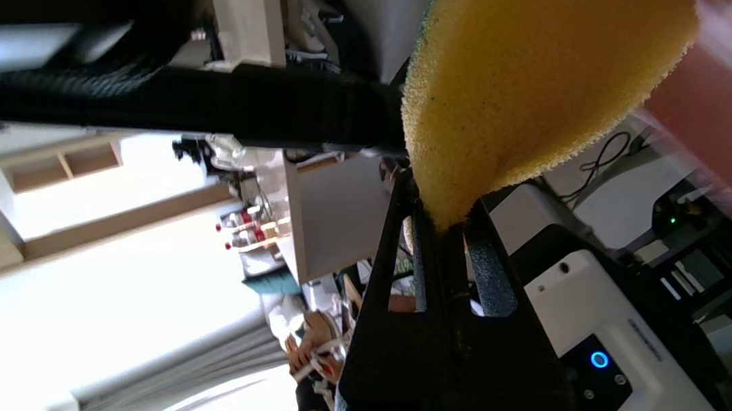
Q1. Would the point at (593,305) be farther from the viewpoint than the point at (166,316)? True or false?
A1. false

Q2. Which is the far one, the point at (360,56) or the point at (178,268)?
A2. point at (178,268)

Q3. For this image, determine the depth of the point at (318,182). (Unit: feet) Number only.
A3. 6.4

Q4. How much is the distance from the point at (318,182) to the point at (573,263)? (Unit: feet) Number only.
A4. 5.3

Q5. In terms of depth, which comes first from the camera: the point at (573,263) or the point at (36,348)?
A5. point at (573,263)

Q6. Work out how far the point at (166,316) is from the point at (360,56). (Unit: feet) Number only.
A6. 9.5

